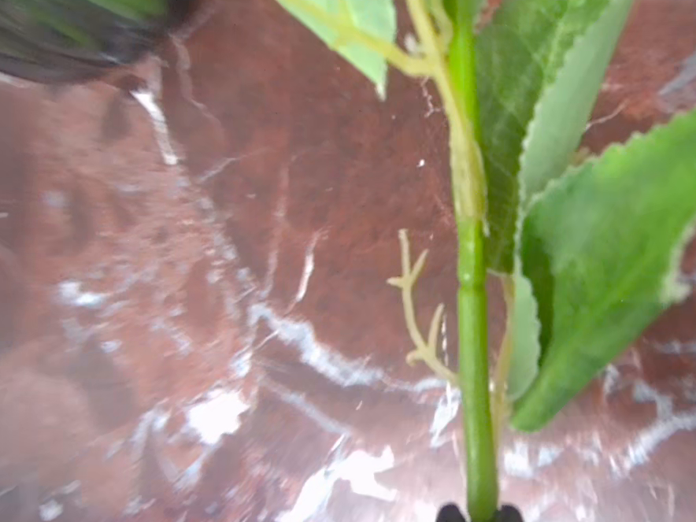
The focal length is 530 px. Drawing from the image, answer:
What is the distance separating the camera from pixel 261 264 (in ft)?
0.580

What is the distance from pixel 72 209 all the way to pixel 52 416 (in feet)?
0.227

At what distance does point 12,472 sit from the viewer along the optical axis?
230 millimetres

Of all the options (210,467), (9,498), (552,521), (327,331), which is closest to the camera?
(552,521)

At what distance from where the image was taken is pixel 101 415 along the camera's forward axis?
21.0 centimetres

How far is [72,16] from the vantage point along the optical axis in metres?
0.168

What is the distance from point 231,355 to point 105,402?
0.054m

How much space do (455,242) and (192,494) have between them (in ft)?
0.382

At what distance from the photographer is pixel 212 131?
18.4 centimetres

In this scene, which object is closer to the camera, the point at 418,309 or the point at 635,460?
the point at 635,460

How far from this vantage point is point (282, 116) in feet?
0.563

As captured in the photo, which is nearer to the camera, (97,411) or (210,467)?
(210,467)

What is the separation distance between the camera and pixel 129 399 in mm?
203

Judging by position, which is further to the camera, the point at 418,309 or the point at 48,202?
the point at 48,202

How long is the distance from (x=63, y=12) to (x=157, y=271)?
76 mm

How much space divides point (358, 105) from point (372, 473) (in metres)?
0.101

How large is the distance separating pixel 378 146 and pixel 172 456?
11.7cm

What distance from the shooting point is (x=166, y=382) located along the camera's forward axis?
196 mm

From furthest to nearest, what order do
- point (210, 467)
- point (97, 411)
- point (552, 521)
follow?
point (97, 411)
point (210, 467)
point (552, 521)

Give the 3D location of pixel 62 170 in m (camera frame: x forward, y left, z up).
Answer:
(0.215, 0.096, 0.031)

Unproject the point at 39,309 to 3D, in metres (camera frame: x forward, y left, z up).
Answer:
(0.222, 0.104, -0.015)

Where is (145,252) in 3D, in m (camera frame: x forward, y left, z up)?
(0.198, 0.064, 0.004)

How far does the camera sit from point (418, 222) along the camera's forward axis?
15.1 centimetres
